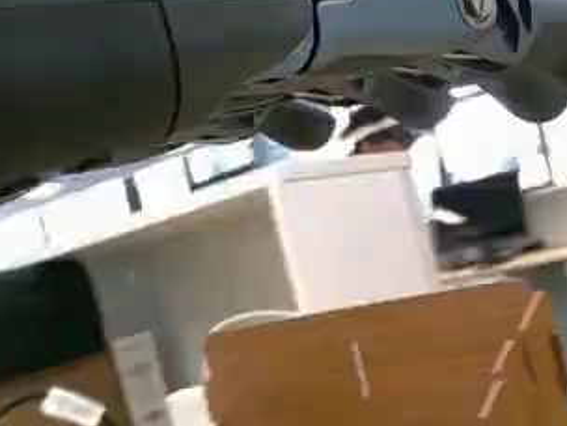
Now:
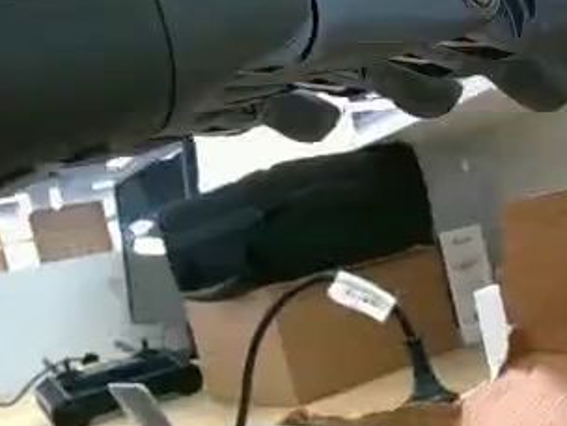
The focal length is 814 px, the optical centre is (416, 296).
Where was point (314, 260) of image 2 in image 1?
out of view
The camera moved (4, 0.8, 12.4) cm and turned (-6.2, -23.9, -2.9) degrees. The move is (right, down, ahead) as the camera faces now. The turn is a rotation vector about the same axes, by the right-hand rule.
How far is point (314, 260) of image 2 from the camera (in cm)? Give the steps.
Match in image 1: out of view, so can't triangulate
Estimated depth: about 95.5 cm
